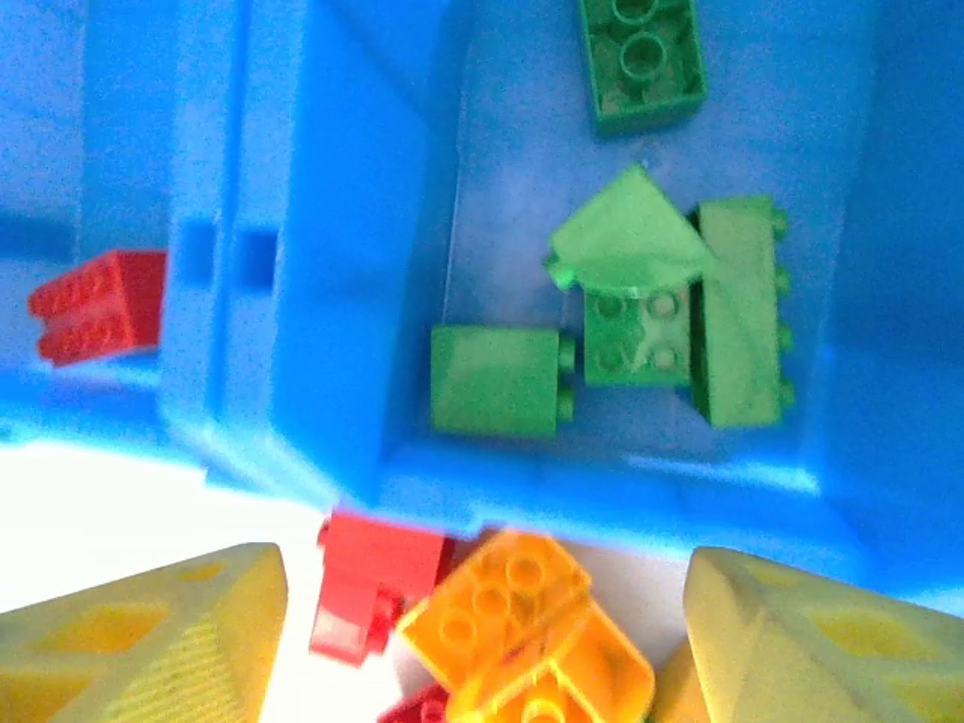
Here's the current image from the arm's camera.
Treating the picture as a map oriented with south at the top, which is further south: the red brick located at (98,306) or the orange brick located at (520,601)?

the red brick

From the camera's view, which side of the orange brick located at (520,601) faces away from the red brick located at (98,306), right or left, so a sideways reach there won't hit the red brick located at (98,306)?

right

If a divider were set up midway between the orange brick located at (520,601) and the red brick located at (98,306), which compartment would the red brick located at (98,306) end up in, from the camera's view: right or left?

left

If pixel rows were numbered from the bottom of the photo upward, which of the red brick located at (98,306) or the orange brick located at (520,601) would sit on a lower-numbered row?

the orange brick

